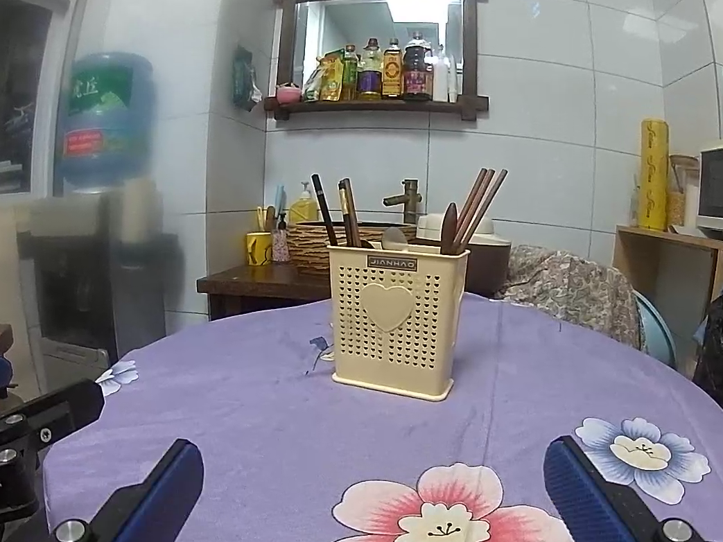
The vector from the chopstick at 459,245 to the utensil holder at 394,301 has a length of 9 centimetres.
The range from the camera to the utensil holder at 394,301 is 43 centimetres.
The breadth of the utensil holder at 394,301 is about 13 centimetres.
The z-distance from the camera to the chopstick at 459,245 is 44 centimetres.
